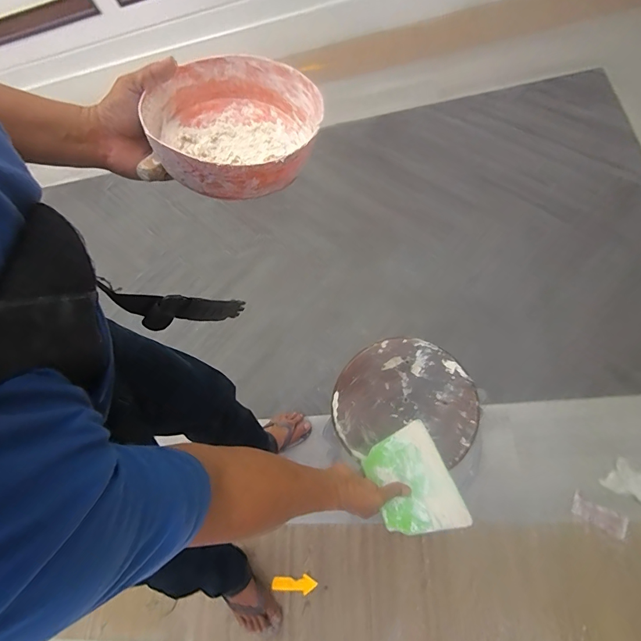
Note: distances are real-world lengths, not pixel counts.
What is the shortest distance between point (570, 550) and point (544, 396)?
0.37 meters

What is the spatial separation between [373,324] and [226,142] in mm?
873

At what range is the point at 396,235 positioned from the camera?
1.40m

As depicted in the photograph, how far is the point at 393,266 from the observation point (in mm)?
1357

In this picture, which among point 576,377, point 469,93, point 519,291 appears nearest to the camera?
point 576,377

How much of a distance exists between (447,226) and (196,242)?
1.00 meters

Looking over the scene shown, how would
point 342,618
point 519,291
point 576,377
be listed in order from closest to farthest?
1. point 342,618
2. point 576,377
3. point 519,291

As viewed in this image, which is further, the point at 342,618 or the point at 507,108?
the point at 507,108

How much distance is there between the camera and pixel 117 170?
465 mm

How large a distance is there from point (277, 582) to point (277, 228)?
3.886ft

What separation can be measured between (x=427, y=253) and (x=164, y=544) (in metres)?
1.25

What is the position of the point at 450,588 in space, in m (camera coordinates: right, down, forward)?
(0.321, 0.660, 0.939)

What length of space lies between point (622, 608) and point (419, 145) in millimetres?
1532

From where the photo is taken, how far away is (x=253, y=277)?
1.48 m

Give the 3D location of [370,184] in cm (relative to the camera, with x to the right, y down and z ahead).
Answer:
(20.1, -54.3, 151.7)

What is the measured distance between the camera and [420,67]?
67.04 inches

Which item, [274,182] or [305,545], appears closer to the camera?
[274,182]

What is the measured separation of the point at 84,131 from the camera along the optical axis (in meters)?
0.43

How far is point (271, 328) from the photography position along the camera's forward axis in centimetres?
137.5

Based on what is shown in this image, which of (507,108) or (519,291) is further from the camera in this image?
(507,108)

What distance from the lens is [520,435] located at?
3.417 feet

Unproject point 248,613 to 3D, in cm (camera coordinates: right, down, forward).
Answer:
(-18.7, 75.5, 98.1)

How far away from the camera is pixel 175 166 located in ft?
1.37
